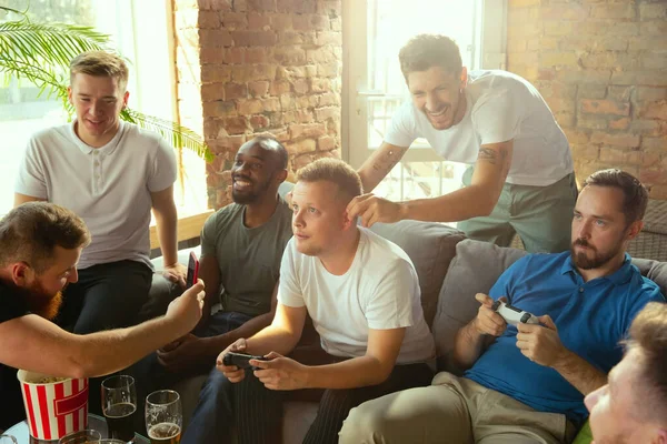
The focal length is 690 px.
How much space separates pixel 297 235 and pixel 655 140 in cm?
313

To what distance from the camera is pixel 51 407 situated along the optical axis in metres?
1.53

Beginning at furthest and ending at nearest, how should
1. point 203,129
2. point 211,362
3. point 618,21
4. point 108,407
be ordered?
point 618,21 → point 203,129 → point 211,362 → point 108,407

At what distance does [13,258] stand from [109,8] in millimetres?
2173

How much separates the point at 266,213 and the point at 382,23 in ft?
7.39

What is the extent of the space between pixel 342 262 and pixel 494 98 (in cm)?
81

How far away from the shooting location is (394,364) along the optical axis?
1.96 meters

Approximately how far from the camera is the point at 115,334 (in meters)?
1.74

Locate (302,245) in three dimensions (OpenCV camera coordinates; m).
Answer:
(-0.09, 0.07, 2.01)

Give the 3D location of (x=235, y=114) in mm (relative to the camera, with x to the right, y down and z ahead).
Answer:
(-515, -562, 3600)

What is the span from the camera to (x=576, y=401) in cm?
183

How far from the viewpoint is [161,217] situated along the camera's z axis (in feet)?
8.90

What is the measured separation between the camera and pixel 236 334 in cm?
239

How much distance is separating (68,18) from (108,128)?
1046 millimetres

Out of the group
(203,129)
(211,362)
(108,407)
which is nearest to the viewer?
(108,407)

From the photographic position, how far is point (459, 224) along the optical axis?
2.87 metres

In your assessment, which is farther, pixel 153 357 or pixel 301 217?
pixel 153 357

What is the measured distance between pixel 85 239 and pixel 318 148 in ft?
8.15

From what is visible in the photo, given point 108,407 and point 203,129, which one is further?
point 203,129

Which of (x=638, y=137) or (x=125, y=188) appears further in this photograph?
(x=638, y=137)

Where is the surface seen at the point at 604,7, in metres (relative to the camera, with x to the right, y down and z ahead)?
(1.70, -1.35, 4.32)

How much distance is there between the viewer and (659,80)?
4.19m

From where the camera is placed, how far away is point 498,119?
2311 millimetres
